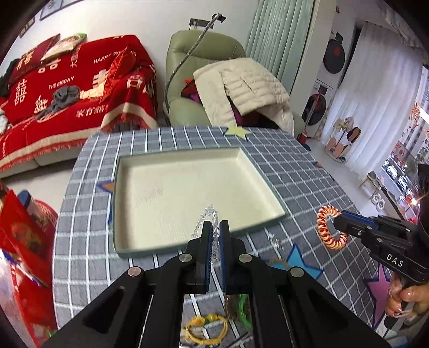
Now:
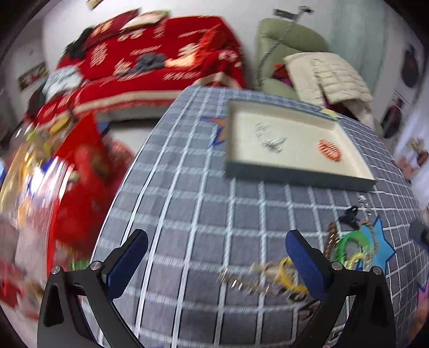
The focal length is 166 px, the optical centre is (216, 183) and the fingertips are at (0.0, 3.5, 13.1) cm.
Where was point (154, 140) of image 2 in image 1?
[63, 225]
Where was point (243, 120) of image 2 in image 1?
[136, 177]
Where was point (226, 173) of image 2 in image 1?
[120, 256]
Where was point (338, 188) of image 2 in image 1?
[240, 234]
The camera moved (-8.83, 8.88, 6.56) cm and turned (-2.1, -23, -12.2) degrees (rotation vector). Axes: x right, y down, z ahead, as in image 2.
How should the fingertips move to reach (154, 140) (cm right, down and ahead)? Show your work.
Same point in image 1: (63, 225)
Lens distortion: too large to triangulate
Estimated depth ≈ 27.3 cm
Right of the camera ≈ -11.0 cm
Down from the camera ≈ -7.5 cm
From the fingertips = (right, down, depth) - fingertips = (-11.0, -7.5, 27.3) - (0.0, 3.5, 13.1) = (-11.0, -11.0, 14.2) cm
Between the fingers? no
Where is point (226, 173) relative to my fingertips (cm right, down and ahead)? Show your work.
Same point in image 1: (120, 256)
Lens distortion: too large to triangulate
Estimated depth ≈ 21.4 cm
Right of the camera = (x - centre x) * depth / focal length = (226 - 216) * 21.4 / 166 = 1.3 cm
Down from the camera = (y - centre y) * depth / focal length = (173 - 183) * 21.4 / 166 = -1.3 cm
From the fingertips = (right, down, depth) - fingertips = (1.3, -1.3, 21.4) - (0.0, 3.5, 13.1) = (1.3, -4.8, 8.3) cm
Between the fingers? no
